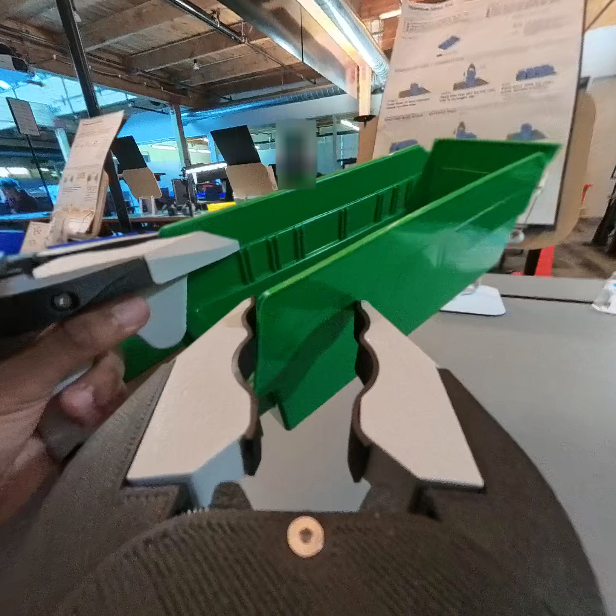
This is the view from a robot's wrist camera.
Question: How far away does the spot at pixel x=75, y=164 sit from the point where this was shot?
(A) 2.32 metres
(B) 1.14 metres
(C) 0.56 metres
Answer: B

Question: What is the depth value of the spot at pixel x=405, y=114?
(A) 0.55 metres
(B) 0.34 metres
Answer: A

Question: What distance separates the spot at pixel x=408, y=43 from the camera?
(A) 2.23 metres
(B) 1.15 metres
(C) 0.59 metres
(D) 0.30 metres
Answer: C

